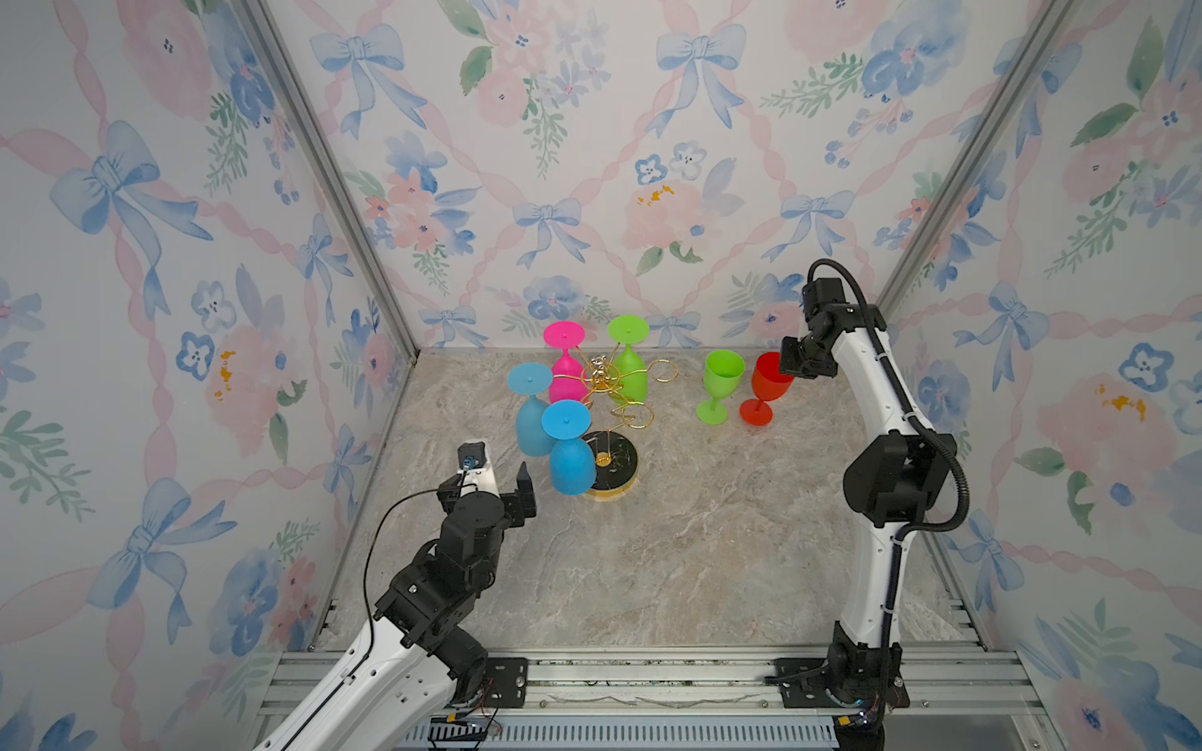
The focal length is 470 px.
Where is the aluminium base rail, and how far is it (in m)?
(661, 697), 0.747 m
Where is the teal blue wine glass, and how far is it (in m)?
(531, 380), 0.773 m
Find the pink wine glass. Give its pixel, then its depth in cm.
(569, 380), 77.5 cm
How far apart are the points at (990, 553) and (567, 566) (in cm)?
76.6
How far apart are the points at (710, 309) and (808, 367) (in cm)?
38.2
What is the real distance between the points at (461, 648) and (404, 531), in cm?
33.6
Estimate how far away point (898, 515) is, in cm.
62.2
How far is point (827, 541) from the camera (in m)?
0.91
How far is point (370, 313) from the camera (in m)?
1.08
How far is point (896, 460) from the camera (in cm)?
56.4
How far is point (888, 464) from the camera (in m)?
0.57
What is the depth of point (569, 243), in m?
1.03
